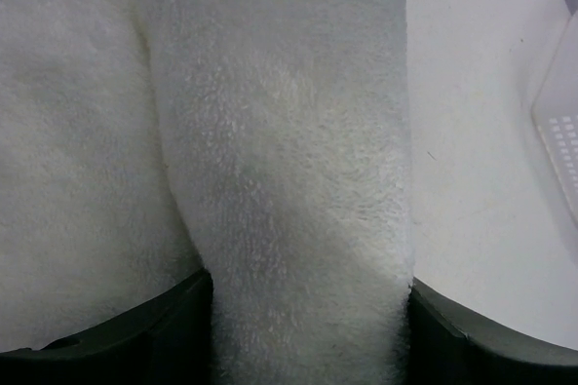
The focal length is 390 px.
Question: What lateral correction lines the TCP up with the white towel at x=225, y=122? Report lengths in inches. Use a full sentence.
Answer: Relative to the jaws, the side-to-side position of the white towel at x=225, y=122 is 0.9 inches to the left.

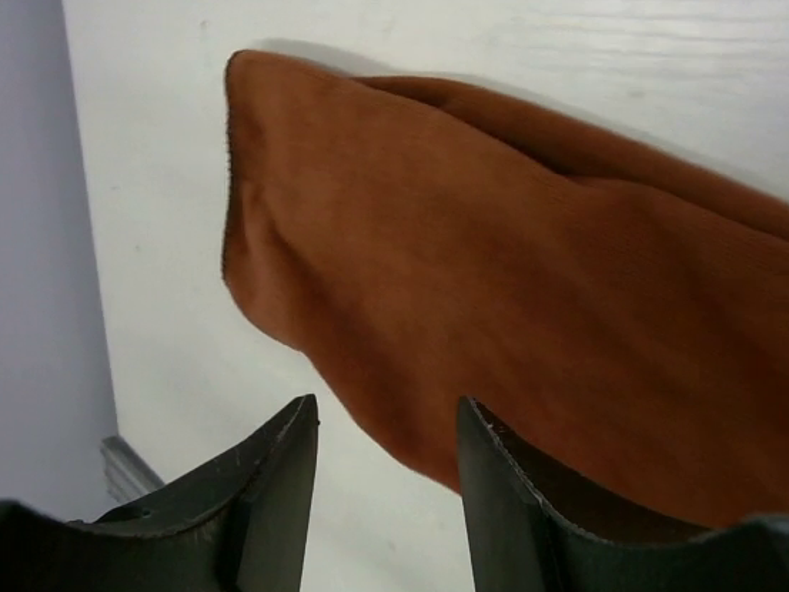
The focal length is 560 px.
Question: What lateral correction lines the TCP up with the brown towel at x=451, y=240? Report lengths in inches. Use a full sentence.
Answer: Relative to the jaws, the side-to-side position of the brown towel at x=451, y=240 is 1.0 inches to the right.

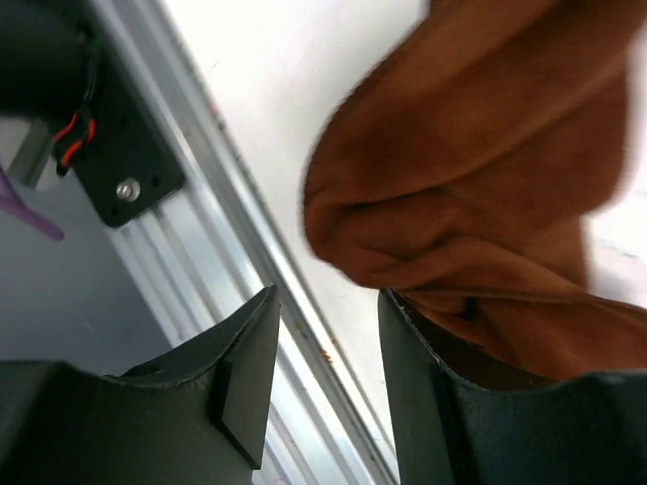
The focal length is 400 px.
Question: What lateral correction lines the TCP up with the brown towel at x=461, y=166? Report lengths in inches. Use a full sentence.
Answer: Relative to the jaws, the side-to-side position of the brown towel at x=461, y=166 is 2.3 inches to the right.

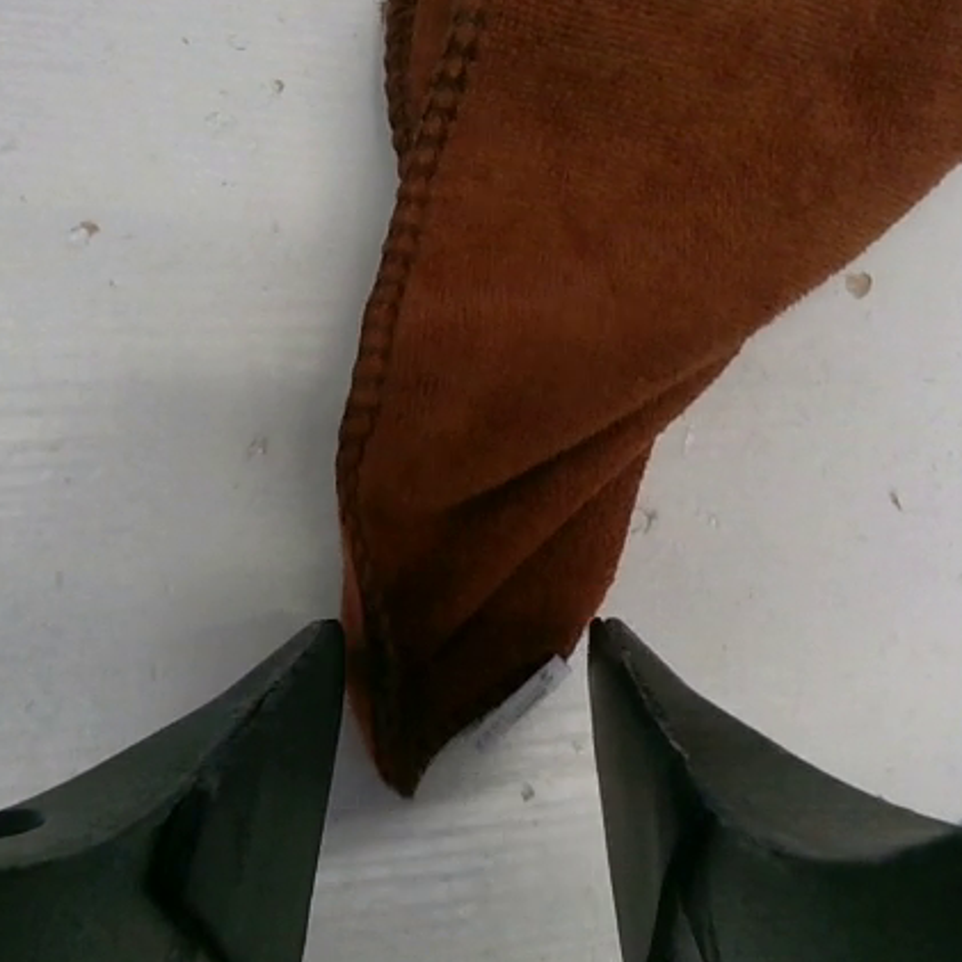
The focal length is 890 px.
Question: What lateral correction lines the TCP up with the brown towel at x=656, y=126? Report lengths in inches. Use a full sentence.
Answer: Relative to the jaws, the side-to-side position of the brown towel at x=656, y=126 is 1.2 inches to the right.

